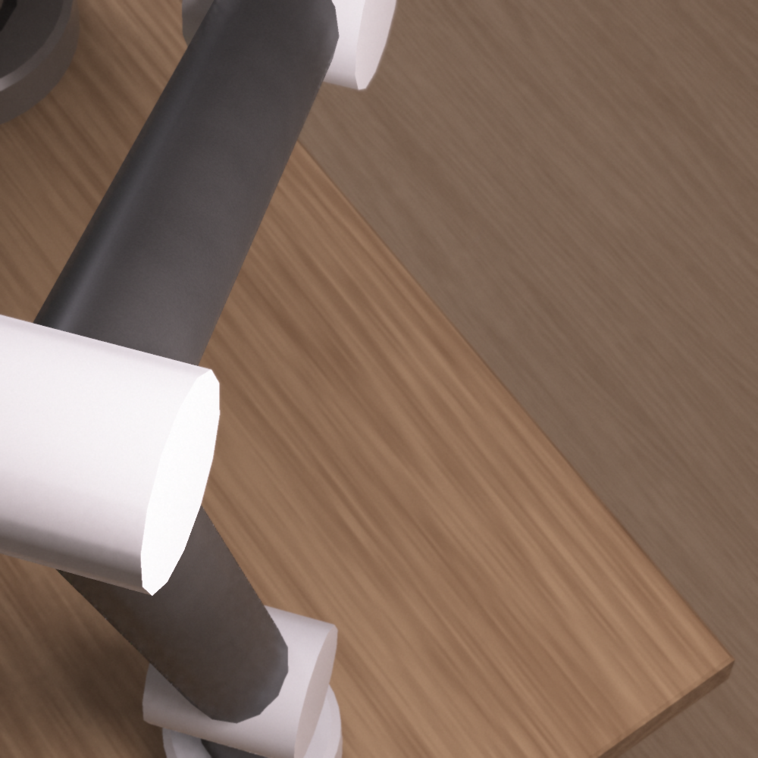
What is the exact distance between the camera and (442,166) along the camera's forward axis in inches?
75.69

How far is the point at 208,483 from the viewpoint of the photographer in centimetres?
106.3

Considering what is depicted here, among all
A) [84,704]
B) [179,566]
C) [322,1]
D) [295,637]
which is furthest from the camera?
[84,704]

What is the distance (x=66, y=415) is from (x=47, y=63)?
0.638m

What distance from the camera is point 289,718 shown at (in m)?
0.881

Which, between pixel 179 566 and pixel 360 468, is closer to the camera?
pixel 179 566

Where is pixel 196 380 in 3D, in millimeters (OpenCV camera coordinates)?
(-46, 0, 556)

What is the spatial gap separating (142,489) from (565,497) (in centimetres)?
53.9

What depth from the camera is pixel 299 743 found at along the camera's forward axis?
0.898 meters

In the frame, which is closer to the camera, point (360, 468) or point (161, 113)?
point (161, 113)

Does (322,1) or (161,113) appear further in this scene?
(322,1)

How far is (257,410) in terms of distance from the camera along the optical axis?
108.2cm

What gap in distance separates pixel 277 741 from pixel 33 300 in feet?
1.059

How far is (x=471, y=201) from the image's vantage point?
1.905m

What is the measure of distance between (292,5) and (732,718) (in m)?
1.055

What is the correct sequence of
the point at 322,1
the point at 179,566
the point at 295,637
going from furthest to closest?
the point at 295,637 → the point at 322,1 → the point at 179,566

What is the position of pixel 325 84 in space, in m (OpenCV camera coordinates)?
(-0.048, -0.264, 1.966)

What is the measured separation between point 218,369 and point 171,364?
1.736ft

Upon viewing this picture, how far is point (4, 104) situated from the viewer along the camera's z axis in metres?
1.148

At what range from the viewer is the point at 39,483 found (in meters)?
0.544

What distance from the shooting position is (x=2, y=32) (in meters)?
1.150

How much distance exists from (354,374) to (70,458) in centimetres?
55.2

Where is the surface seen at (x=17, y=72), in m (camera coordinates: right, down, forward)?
(-0.188, -0.159, 1.139)
